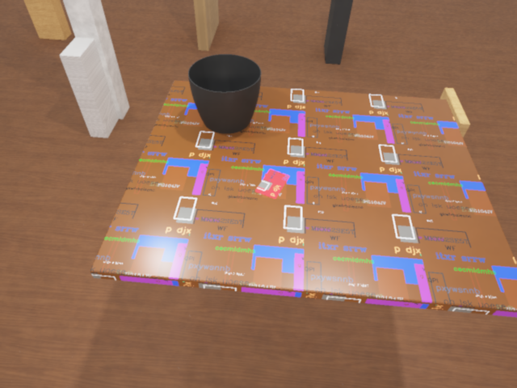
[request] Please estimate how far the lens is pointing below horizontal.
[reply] roughly 48°
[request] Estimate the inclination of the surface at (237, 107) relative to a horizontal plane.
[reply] roughly 84°
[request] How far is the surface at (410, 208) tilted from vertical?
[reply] roughly 90°
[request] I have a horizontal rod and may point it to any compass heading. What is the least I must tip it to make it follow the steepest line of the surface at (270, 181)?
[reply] roughly 0°
